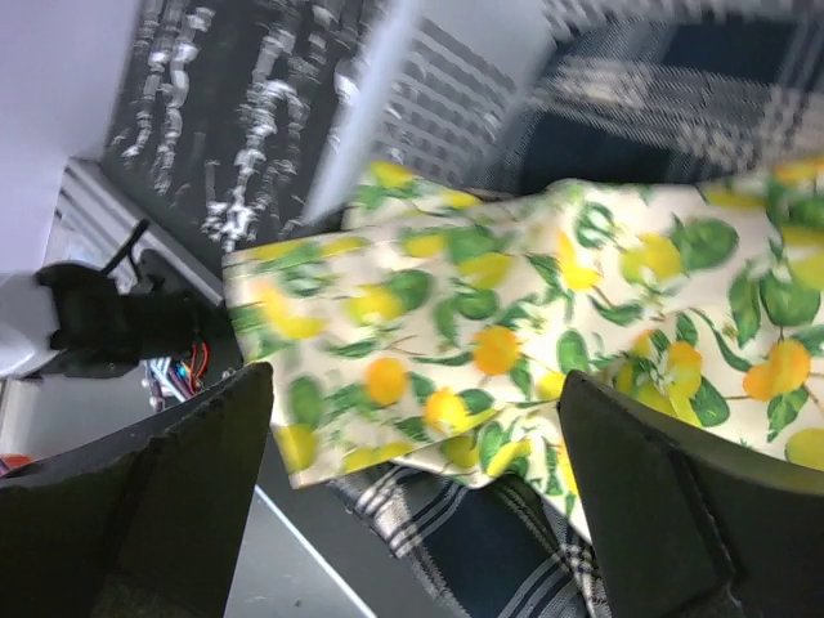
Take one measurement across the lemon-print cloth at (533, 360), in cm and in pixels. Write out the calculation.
Physical size: about 13.1 cm
Edge pixels: (522, 198), (543, 496)
Size in the image = sqrt((543 - 522)^2 + (496 - 198)^2) = 299 px
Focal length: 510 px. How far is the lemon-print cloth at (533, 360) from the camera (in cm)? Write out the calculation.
Distance = focal length * physical size / size in the image = 510 * 13.1 / 299 = 22.3 cm
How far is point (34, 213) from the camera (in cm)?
63.0
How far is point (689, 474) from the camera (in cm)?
7.8
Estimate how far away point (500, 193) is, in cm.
23.6
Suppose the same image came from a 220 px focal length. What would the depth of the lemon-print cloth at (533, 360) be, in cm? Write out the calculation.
Distance = focal length * physical size / size in the image = 220 * 13.1 / 299 = 9.6 cm
